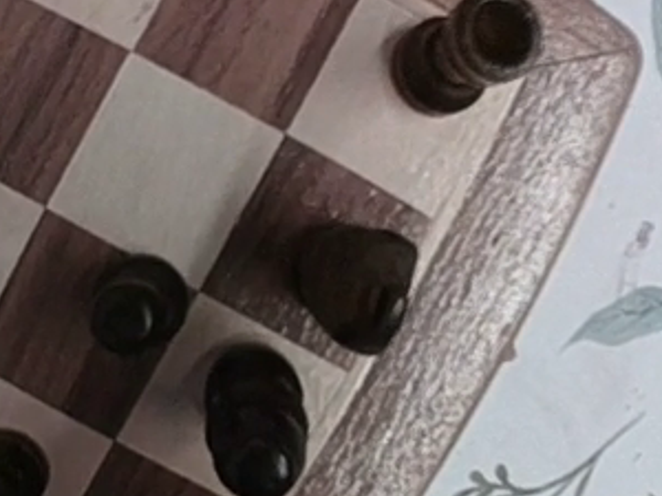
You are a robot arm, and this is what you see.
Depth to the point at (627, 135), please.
6.5 inches
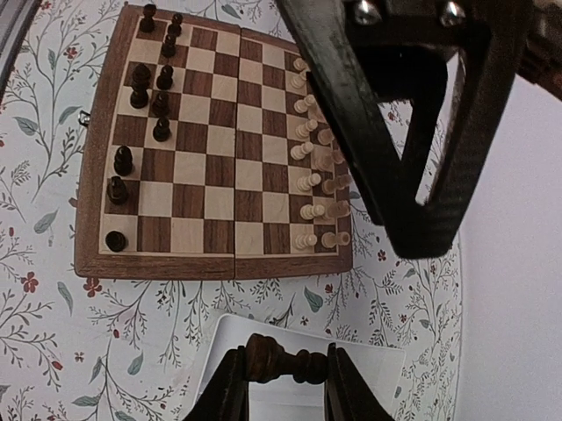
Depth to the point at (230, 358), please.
3.3 inches
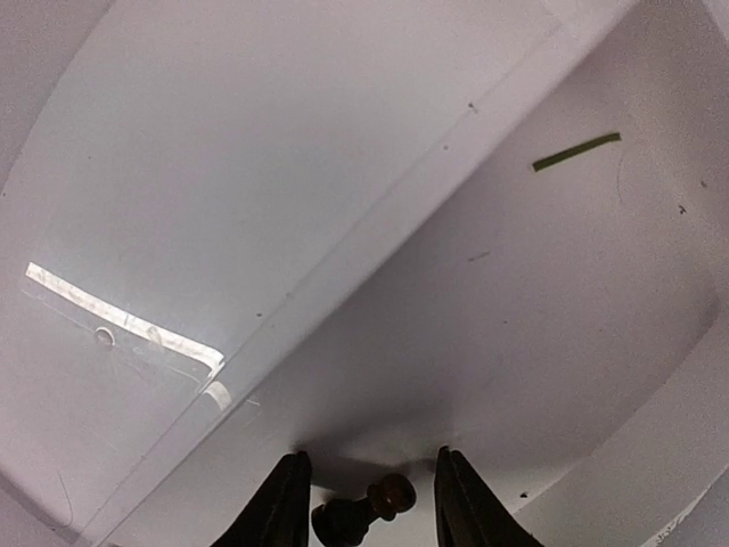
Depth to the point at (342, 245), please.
2.9 inches
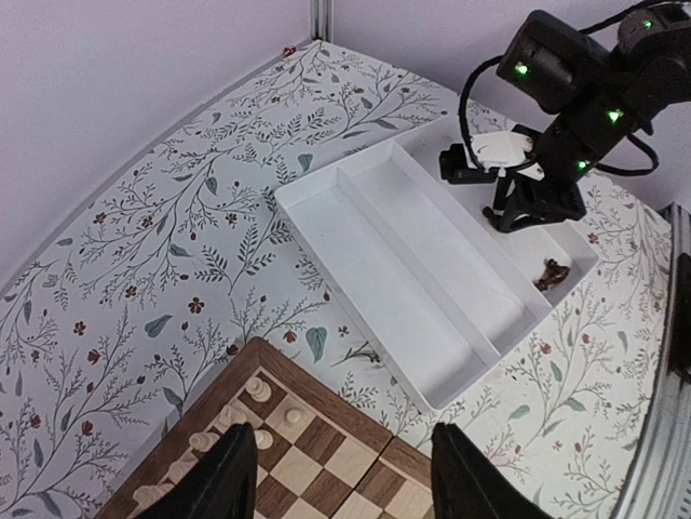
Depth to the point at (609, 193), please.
17.5 inches
